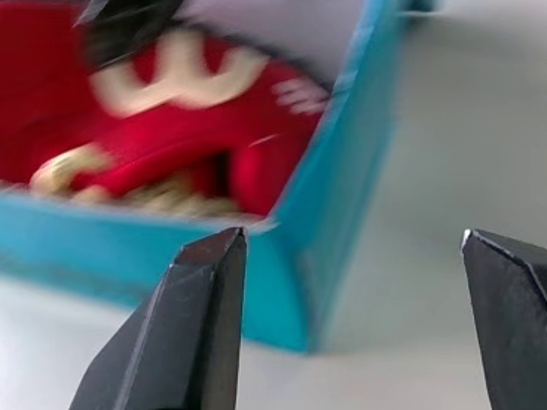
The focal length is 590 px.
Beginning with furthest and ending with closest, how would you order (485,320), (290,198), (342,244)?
(342,244) > (290,198) > (485,320)

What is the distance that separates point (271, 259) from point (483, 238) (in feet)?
0.228

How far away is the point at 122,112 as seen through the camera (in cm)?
22.8

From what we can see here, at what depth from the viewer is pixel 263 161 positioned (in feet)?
0.684

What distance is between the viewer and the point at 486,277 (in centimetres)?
9.1

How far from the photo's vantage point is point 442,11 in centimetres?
29.0

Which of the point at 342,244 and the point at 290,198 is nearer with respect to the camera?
the point at 290,198

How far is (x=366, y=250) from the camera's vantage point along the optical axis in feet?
0.706

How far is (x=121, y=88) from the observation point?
22.6 centimetres

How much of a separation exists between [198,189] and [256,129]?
0.031 metres

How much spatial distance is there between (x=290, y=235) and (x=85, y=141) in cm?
12.0

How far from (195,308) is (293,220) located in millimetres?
80

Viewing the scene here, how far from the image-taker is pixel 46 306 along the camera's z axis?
9.11 inches

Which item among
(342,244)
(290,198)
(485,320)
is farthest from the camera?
(342,244)

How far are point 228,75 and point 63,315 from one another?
11.0cm

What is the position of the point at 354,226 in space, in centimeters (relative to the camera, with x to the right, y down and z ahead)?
(3.0, 0.8, 21.4)

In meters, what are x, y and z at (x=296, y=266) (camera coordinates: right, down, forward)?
(0.006, 0.017, 0.157)

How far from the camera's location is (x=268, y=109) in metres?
0.216

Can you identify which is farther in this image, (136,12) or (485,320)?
(136,12)

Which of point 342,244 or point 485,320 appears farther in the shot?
point 342,244

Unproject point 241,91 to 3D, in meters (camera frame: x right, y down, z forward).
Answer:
(-0.011, -0.041, 0.217)

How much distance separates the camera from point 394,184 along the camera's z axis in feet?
0.754

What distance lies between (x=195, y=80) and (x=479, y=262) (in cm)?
14.8
